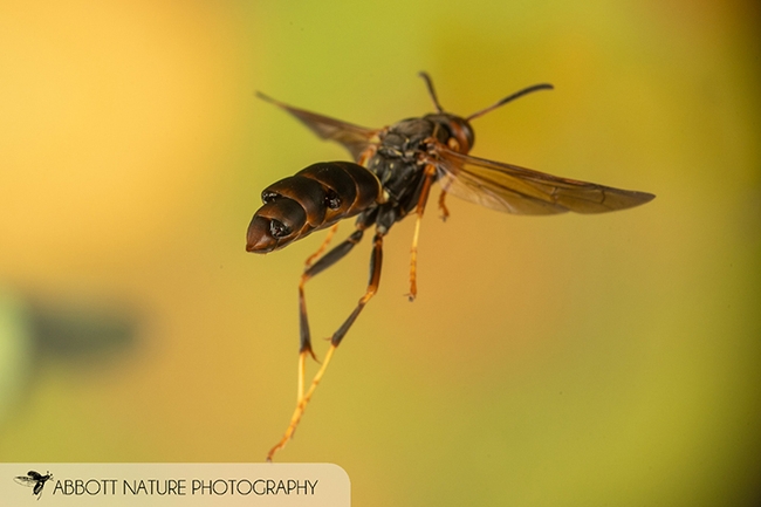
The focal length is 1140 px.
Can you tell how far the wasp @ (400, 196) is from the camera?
Approximately 0.070 m
